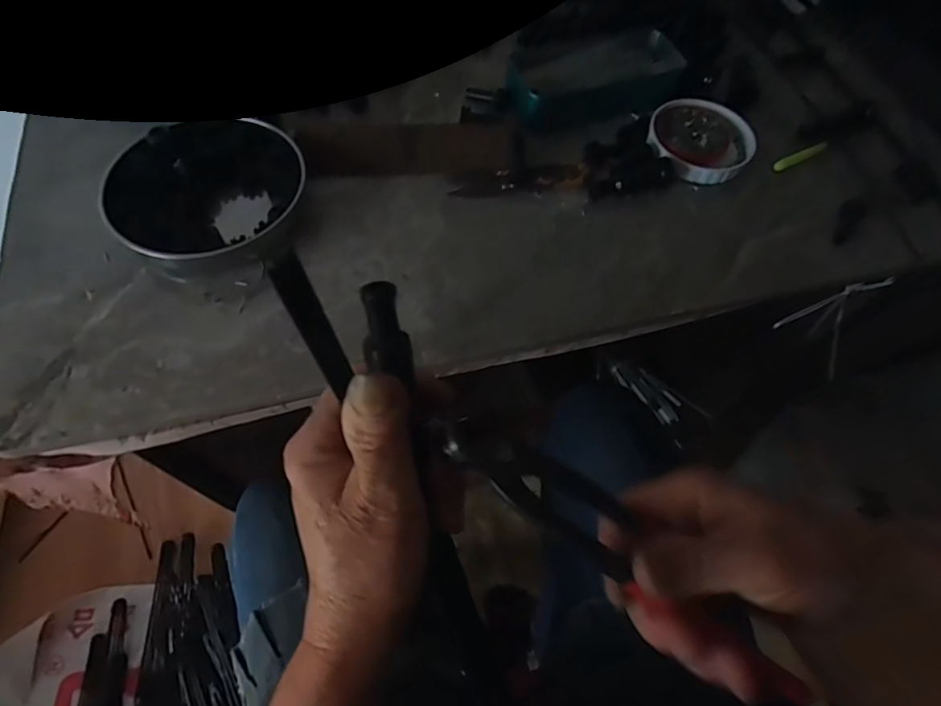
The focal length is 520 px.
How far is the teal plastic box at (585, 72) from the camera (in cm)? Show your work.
Edges: (508, 94), (686, 63)
Actual size ~ 16.2 cm
Size in pixels = sqrt((686 - 508)**2 + (94 - 63)**2) = 181 px
Distance = focal length * actual size / size in pixels = 520 * 16.2 / 181 = 46.5 cm
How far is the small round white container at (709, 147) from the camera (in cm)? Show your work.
Edges: (647, 141), (756, 141)
Actual size ~ 9.3 cm
Size in pixels = 756 - 647 = 109 px
Distance = focal length * actual size / size in pixels = 520 * 9.3 / 109 = 44.4 cm
